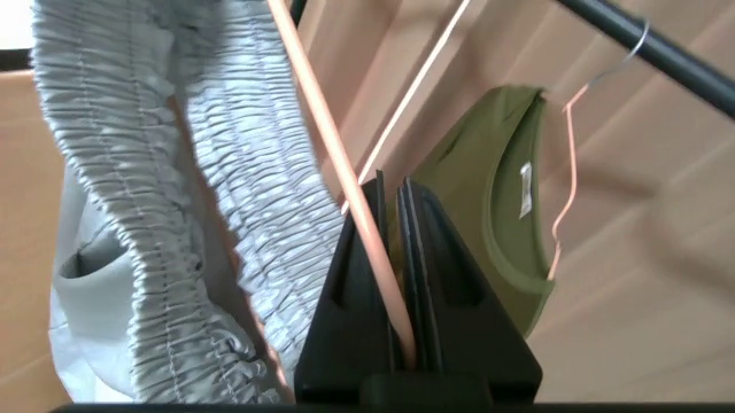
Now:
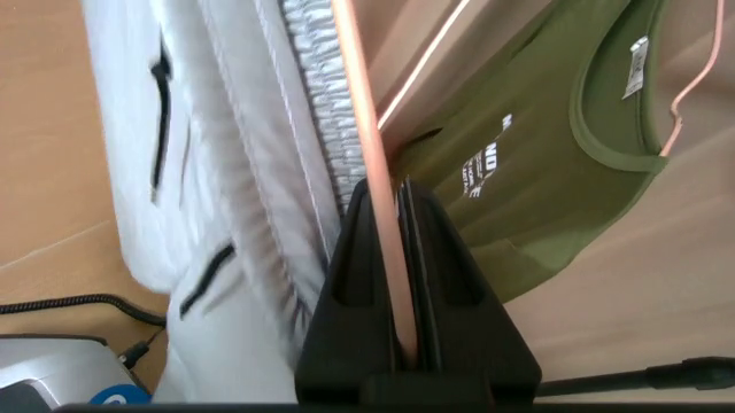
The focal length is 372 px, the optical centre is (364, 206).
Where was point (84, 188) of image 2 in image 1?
[37, 316]
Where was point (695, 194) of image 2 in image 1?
[621, 267]
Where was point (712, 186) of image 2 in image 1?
[632, 259]
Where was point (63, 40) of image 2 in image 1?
[24, 168]
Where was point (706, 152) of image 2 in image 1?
[619, 230]
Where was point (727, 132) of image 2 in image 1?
[629, 213]
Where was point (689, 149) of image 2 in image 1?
[605, 229]
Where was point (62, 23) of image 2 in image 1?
[24, 152]
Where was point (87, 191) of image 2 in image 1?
[41, 318]
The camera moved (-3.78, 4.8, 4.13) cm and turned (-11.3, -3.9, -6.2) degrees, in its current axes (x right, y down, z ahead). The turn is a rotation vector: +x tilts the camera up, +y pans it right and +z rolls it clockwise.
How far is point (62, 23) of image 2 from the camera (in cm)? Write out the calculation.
In image 1: (24, 152)
Lens distortion: small
Corrected for the turn = (24, 152) rotated by (11.3, 3.9, 6.2) degrees = (62, 44)
Disparity in y = 44 − 23 = 21 px
Pixels from centre = 44 − 206 = -162 px
Depth = (focal length × move down − pixels from centre × move ahead) / disparity = (372 × 4.8 − (-162) × 4.13) / 21 = (1785.6 − (-669.06)) / 21 = 2454.66 / 21 = 116.9 cm
